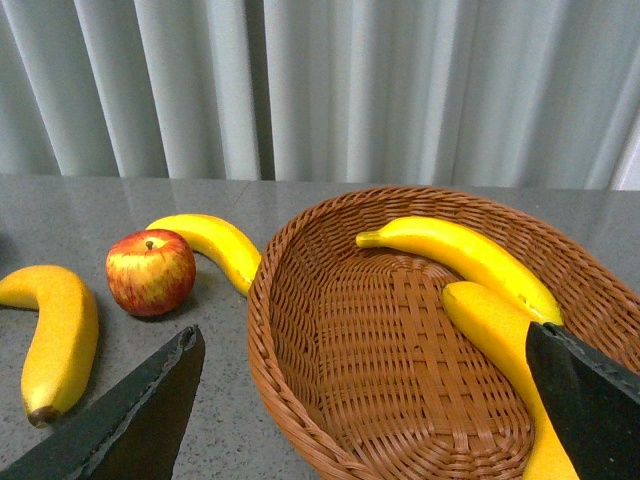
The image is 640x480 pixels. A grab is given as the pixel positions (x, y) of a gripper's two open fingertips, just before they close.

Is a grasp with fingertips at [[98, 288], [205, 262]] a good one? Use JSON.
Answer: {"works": true}

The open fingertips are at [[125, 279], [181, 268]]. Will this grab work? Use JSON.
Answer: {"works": false, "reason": "too_narrow"}

